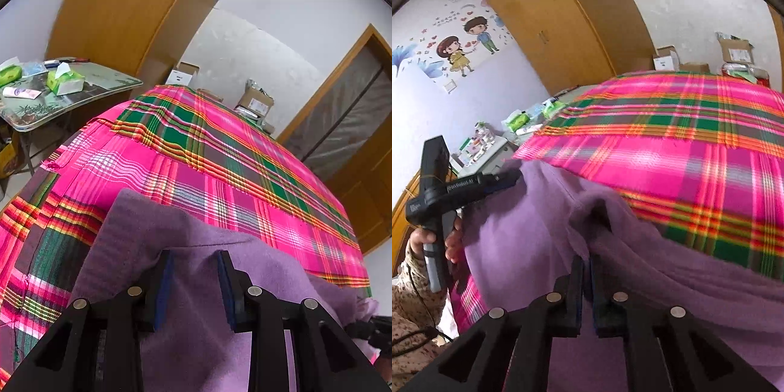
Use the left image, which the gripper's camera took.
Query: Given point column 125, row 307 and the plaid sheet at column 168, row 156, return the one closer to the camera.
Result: point column 125, row 307
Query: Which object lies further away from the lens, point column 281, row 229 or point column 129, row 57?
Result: point column 129, row 57
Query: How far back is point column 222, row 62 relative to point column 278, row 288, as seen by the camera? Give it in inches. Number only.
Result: 36.4
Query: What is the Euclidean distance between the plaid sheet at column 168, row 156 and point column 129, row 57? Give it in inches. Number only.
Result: 33.3
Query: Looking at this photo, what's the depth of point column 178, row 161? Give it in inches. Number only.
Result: 8.5
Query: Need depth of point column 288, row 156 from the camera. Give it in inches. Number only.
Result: 19.7
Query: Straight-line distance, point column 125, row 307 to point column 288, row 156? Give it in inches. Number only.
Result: 22.1
